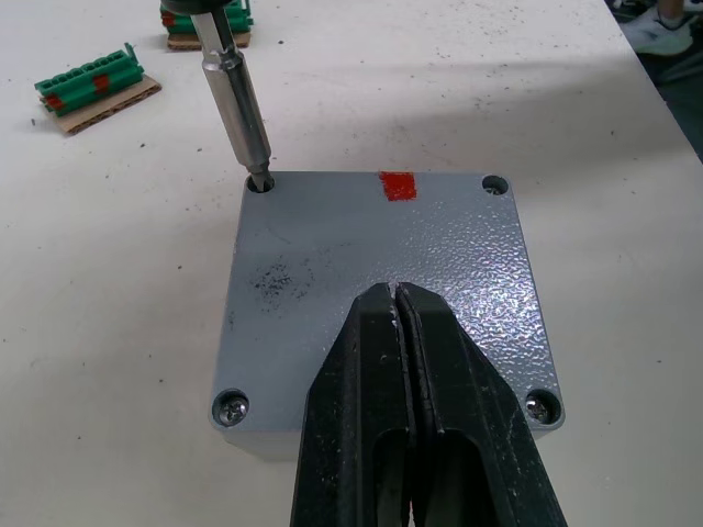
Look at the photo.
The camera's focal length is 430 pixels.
How much distance lies between the spot at pixel (422, 279) and the lid at (341, 258), point to point? Use a full sentence.
Going straight from the spot at pixel (422, 279) to the lid at (341, 258) covers 2.1 cm.
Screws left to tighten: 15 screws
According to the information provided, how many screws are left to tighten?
There are 15 screws left to tighten.
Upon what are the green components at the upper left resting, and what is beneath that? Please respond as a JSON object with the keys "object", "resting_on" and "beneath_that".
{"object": "green components", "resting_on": "pieces of cardboard", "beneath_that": "white table"}
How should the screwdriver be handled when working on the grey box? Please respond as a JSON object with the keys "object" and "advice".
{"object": "screwdriver", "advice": "Keep the bit upright and aligned with the screw, and apply steady downward pressure to prevent slipping."}
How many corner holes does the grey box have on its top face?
Four holes
Estimate the camera's range to the spot at pixel (422, 279). Use a full sentence.
The z-distance from the camera to the spot at pixel (422, 279) is 10.6 cm.
For this image, is the lid at (341, 258) less than 8.1 cm away from the camera?
No
